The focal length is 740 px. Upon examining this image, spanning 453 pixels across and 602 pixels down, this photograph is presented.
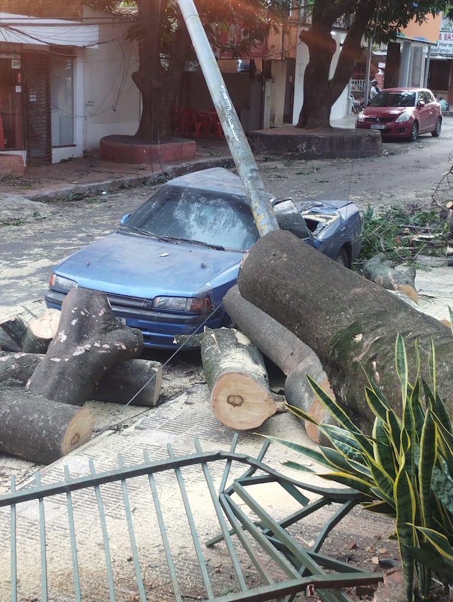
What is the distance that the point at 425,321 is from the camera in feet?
12.3

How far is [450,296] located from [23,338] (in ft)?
16.7

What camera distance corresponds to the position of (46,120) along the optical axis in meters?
19.4

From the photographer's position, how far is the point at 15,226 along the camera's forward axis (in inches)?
491

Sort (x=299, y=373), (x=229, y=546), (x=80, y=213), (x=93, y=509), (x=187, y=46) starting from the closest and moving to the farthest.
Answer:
(x=229, y=546) < (x=93, y=509) < (x=299, y=373) < (x=80, y=213) < (x=187, y=46)

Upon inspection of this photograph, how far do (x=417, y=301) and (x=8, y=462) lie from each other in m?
5.12

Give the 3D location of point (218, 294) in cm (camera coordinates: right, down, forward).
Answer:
(-7, -6, 673)

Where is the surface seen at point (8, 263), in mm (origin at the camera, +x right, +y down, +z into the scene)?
(-2948, -501, 9984)

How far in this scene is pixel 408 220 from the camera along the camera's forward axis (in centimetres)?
1252

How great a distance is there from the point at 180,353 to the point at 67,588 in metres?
3.70

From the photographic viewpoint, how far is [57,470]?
4.62 metres

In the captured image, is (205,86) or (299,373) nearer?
(299,373)

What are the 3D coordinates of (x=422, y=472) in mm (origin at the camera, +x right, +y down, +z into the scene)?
(663, 580, 2502)

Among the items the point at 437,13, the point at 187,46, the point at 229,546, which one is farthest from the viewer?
the point at 437,13

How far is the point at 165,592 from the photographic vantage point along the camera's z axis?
3396mm

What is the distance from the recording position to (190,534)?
392cm

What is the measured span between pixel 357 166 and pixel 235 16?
5.60 m

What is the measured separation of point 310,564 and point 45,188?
45.9 ft

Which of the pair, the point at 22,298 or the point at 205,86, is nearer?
the point at 22,298

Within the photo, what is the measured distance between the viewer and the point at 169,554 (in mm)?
2916

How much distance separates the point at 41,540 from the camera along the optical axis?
120 inches

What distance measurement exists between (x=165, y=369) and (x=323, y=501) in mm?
3834
